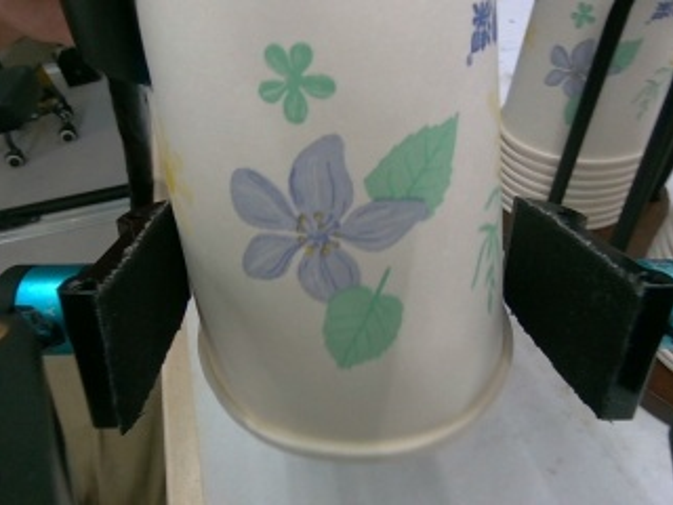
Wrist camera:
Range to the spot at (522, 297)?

about 0.104 metres

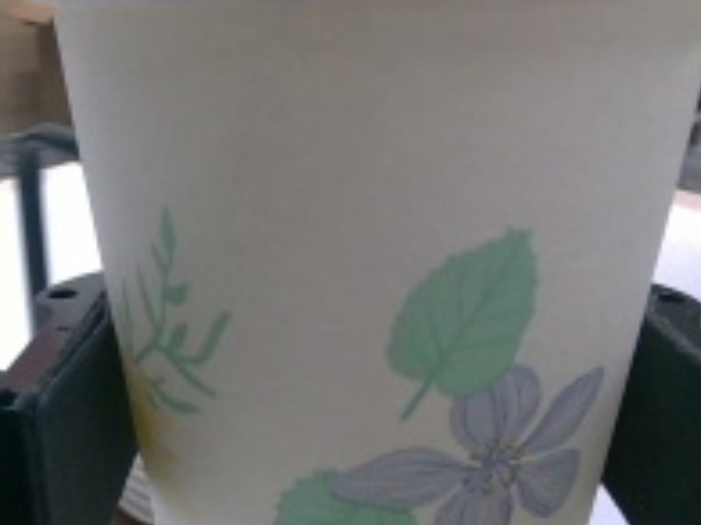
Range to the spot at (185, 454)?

about 0.068 metres

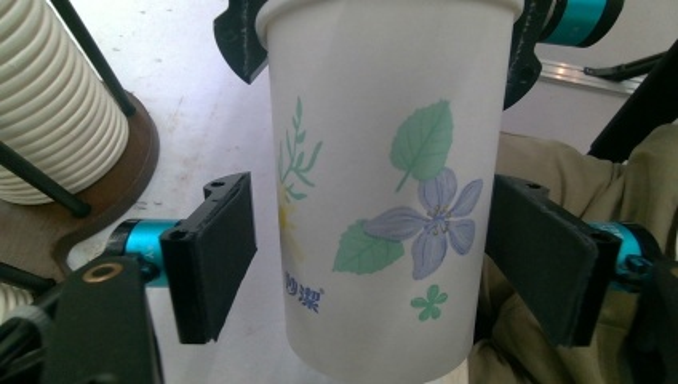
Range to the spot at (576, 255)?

about 0.062 metres

